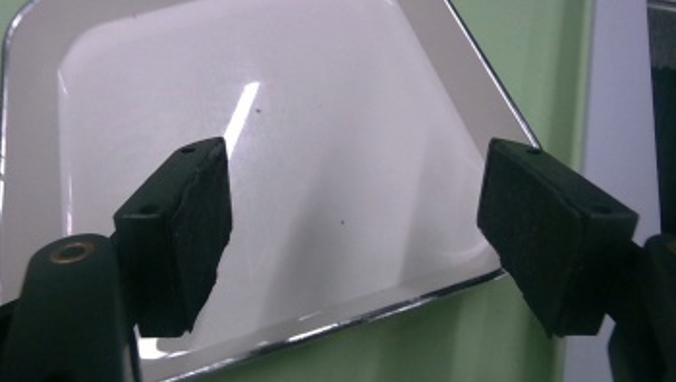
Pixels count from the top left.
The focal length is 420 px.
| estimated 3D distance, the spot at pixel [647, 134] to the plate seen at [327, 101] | 11.2 cm |
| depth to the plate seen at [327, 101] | 15.4 cm |
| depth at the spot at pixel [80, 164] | 14.6 cm |
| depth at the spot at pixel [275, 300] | 12.5 cm |
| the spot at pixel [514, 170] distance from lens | 9.2 cm |
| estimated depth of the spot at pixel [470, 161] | 14.2 cm |
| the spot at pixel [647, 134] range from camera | 14.6 cm |
